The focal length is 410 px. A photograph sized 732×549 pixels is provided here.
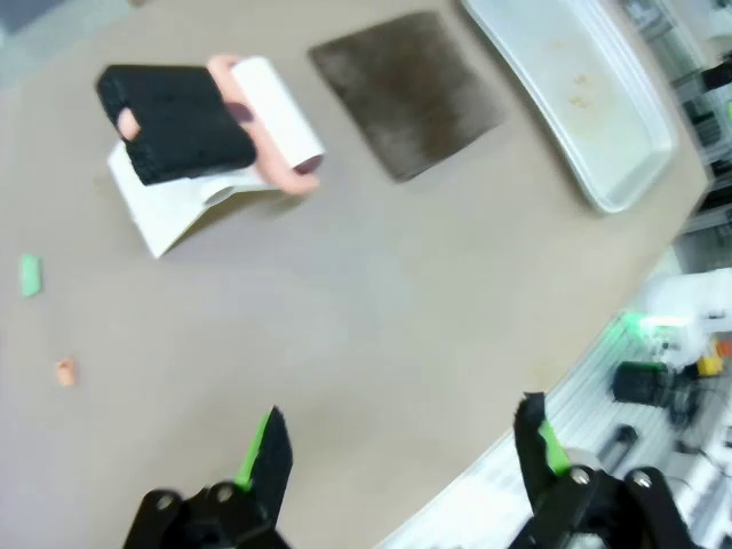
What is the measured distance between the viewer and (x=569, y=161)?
17.62 inches

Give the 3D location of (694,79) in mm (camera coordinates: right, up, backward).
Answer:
(1355, 832, -1178)

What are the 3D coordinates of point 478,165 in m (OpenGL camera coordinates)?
(0.117, 0.122, -0.417)

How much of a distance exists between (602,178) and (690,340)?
41.3 cm

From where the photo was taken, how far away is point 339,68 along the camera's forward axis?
0.37 metres

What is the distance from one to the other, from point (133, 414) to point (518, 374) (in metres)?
0.38

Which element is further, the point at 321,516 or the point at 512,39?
the point at 512,39

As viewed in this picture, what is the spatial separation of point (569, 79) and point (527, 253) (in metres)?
0.27

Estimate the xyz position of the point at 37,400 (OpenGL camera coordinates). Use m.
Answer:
(-0.285, -0.104, -0.265)

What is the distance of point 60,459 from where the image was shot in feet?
0.87

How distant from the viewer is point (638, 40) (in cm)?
56.1

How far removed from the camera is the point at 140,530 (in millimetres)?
70

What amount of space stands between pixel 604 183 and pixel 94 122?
58.9 centimetres

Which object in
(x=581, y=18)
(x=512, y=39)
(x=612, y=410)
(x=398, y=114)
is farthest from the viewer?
(x=612, y=410)

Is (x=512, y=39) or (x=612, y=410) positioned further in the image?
(x=612, y=410)

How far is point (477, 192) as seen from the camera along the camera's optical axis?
413mm

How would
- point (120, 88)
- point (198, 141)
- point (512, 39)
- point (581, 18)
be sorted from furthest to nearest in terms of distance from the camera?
point (581, 18)
point (512, 39)
point (198, 141)
point (120, 88)

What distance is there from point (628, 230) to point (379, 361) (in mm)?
396

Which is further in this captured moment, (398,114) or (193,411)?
(398,114)

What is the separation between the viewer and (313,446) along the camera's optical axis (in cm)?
34.1

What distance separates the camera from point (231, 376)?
325mm

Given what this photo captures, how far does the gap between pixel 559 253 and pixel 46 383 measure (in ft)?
1.77

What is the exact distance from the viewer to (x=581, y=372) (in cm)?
62.2
